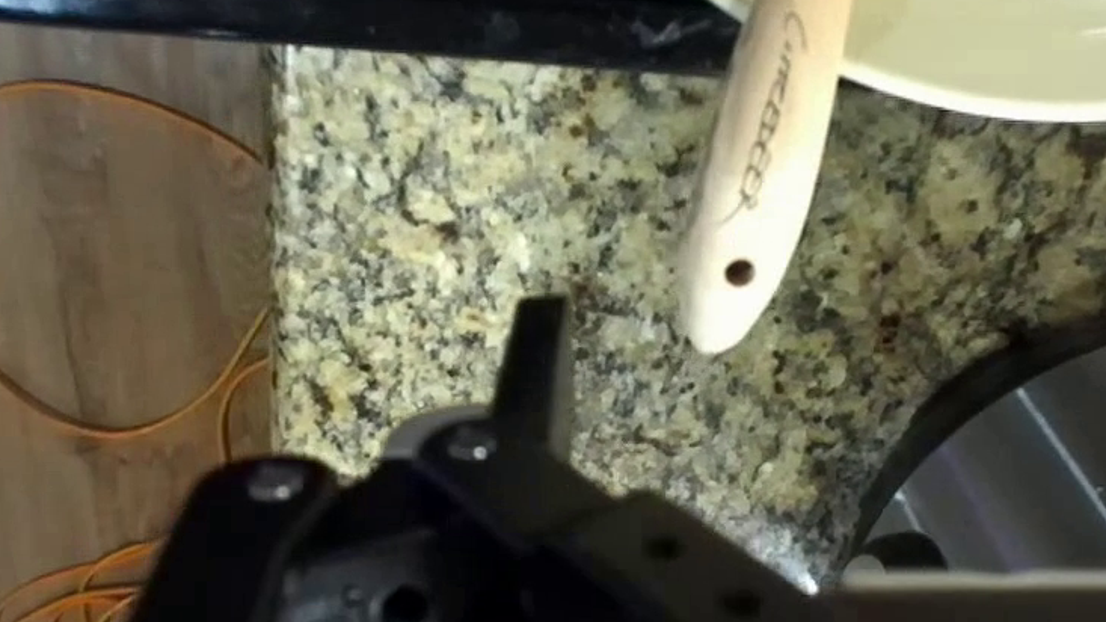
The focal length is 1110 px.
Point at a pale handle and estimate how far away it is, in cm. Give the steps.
Location: (776, 100)
Endpoints: (751, 5), (846, 30)
Apparent span = sqrt((846 - 751)^2 + (30 - 5)^2) = 98 px
True span: about 1.9 cm
Depth = focal length * true span / apparent span = 1110 * 1.9 / 98 = 21.5 cm
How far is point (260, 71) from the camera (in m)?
1.222
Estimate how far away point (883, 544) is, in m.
0.368
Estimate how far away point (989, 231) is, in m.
0.393
